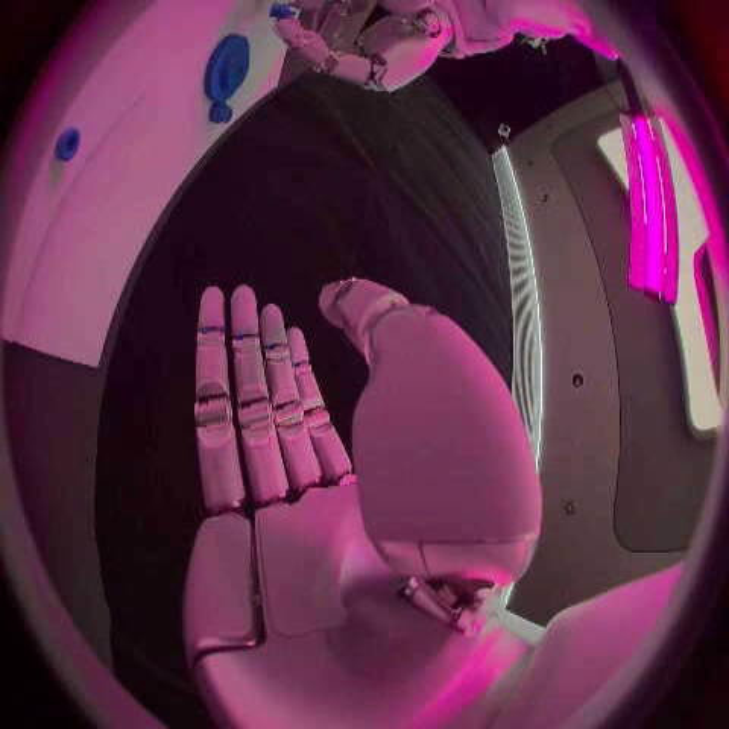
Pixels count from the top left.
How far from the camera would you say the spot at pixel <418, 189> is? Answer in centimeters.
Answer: 80.7 centimeters.
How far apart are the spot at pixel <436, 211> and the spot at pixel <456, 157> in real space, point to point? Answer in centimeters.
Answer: 65.9 centimeters.
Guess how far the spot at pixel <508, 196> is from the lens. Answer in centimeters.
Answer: 143.1 centimeters.
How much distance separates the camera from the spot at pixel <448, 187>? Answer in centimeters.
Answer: 96.5 centimeters.
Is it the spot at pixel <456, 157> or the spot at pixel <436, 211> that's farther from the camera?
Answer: The spot at pixel <456, 157>.
